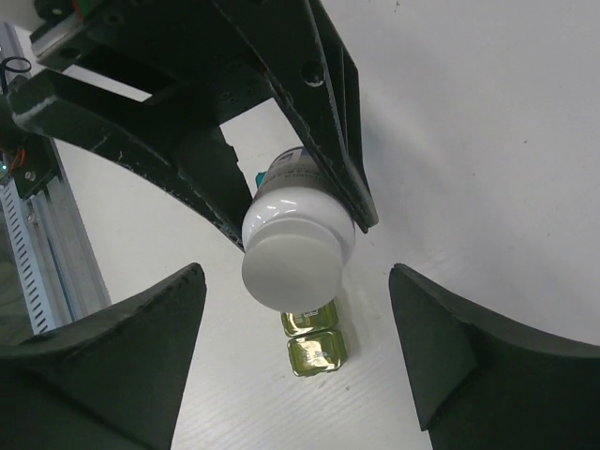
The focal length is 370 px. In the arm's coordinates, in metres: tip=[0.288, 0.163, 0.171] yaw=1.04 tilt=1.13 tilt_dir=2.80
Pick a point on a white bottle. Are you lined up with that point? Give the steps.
White bottle: at (296, 230)
Spot straight below the gripper: (297, 270)
Error right in the picture ~ 0.007 m
Error up in the picture ~ 0.013 m
Picture right, in the arm's axes = (cos(yaw), sin(yaw)) = (cos(1.04), sin(1.04)) = (0.506, 0.862)
Picture up, in the arm's axes = (-sin(yaw), cos(yaw)) = (-0.862, 0.506)
Move = error right * picture right + error up * picture up = 0.007 * (0.506, 0.862) + 0.013 * (-0.862, 0.506) = (-0.008, 0.013) m
Target = tip + move = (0.288, 0.163) + (-0.008, 0.013) = (0.280, 0.176) m
Length of the move = sqrt((-0.008)**2 + 0.013**2) = 0.015 m
Lined up (within 0.02 m)? 0.015 < 0.02, so yes
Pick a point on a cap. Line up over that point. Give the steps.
Cap: at (292, 264)
Spot straight below the gripper: (297, 270)
Error right in the picture ~ 0.004 m
Error up in the picture ~ 0.001 m
Picture right, in the arm's axes = (cos(yaw), sin(yaw)) = (cos(1.04), sin(1.04)) = (0.506, 0.862)
Picture up, in the arm's axes = (-sin(yaw), cos(yaw)) = (-0.862, 0.506)
Move = error right * picture right + error up * picture up = 0.004 * (0.506, 0.862) + 0.001 * (-0.862, 0.506) = (0.001, 0.004) m
Target = tip + move = (0.288, 0.163) + (0.001, 0.004) = (0.289, 0.167) m
Length of the move = sqrt(0.001**2 + 0.004**2) = 0.004 m
Lined up already (within 0.02 m)? 0.004 < 0.02, so yes
